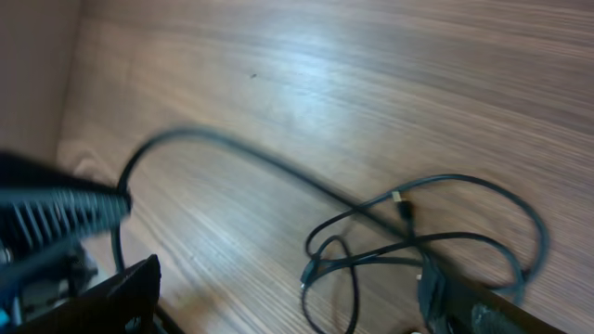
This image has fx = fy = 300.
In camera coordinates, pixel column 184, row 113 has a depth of 51.7 cm.
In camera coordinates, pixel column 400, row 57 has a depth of 33.0 cm.
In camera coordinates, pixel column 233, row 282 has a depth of 46.1 cm.
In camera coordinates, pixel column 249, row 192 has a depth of 44.2 cm.
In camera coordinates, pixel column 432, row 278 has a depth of 9.1 cm.
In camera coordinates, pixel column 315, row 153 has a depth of 38.5 cm.
